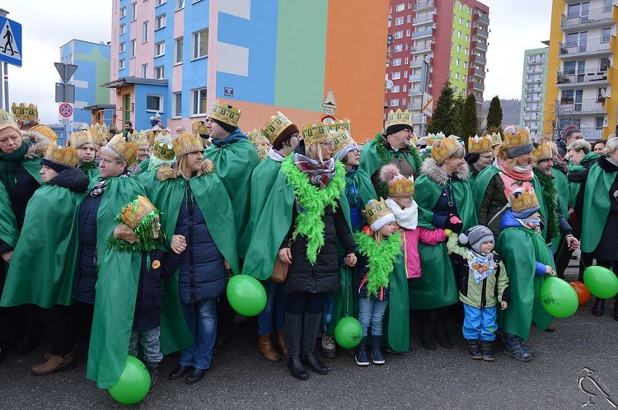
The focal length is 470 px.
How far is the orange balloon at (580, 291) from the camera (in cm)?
594.9
